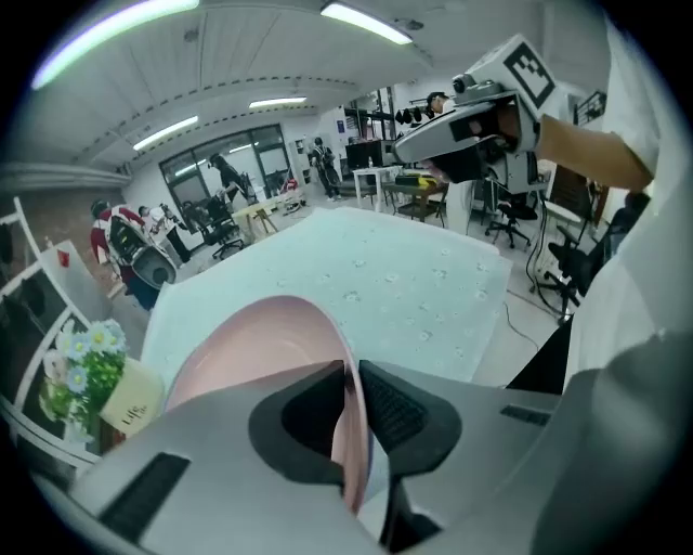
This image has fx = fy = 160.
The z-distance from the camera to the point at <497, 221> is 82.5 inches.
Comparing how far the point at <430, 331> and the point at <325, 158> are from the camera, the nearer is the point at <430, 331>.
In this image, the depth of the point at <450, 160> is roughly 5.6 inches.
The point at <447, 253> is more remote from the camera than the point at <331, 301> by 1.9 inches.
The point at <360, 317> has a depth from the camera of 9.5 inches.
